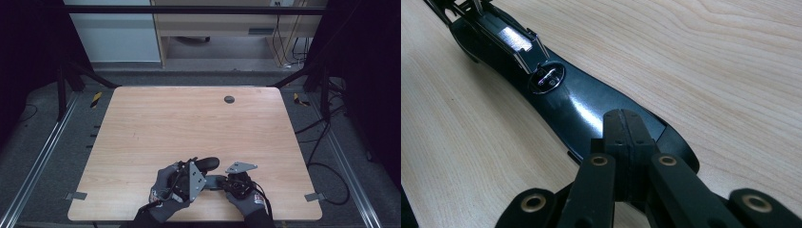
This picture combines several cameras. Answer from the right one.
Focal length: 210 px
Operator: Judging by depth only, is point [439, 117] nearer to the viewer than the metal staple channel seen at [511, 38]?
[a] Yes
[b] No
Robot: b
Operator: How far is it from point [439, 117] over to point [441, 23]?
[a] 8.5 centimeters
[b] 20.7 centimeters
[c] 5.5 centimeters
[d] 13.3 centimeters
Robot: d
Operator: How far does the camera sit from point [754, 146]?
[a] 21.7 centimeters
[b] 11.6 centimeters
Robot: b
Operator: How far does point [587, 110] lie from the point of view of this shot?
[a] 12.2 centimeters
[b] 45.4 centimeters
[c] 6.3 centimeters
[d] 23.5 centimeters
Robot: a
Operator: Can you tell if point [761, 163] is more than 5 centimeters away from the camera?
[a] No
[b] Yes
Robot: b
